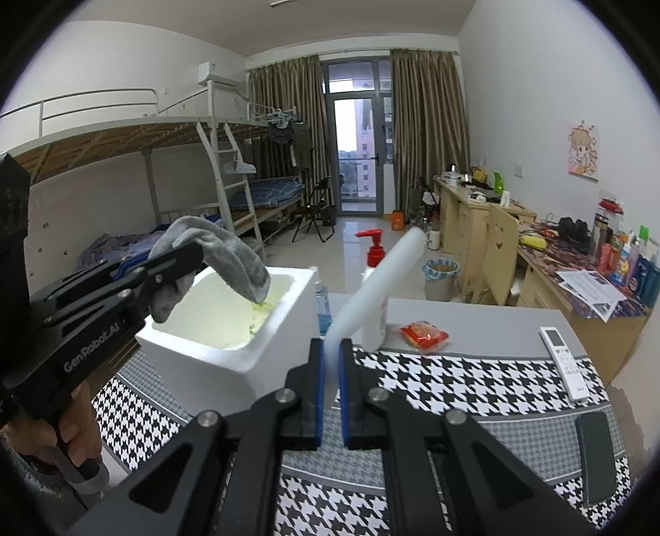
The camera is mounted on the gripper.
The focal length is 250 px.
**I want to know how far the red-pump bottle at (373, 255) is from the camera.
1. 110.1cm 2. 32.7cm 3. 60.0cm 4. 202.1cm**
2

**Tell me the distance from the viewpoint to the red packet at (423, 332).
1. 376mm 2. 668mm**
1

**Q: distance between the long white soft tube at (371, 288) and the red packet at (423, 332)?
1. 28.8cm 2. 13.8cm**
1

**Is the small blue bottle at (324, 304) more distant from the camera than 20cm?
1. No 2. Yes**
2

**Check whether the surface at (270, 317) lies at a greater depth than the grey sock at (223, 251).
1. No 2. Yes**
2

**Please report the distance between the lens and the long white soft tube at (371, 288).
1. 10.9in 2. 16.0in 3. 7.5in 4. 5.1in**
4

